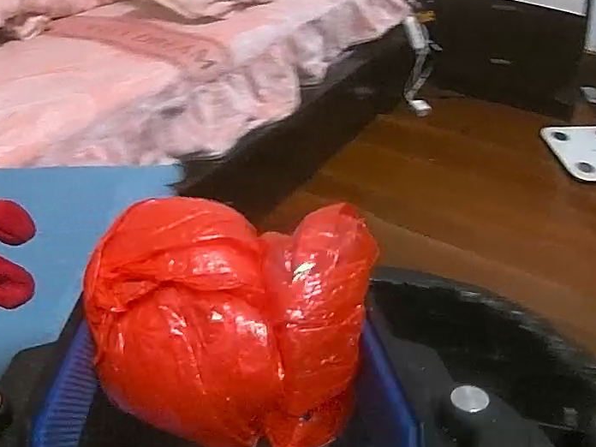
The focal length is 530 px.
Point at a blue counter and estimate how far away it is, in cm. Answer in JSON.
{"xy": [52, 212], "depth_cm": 47.2}
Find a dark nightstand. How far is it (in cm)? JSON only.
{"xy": [516, 17], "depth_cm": 144.4}
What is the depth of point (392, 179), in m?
1.34
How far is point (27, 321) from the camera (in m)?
0.35
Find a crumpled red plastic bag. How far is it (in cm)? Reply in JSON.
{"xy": [224, 325], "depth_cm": 9.3}
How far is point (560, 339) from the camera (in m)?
0.28
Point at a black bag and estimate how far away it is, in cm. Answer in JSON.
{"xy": [504, 325], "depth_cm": 30.6}
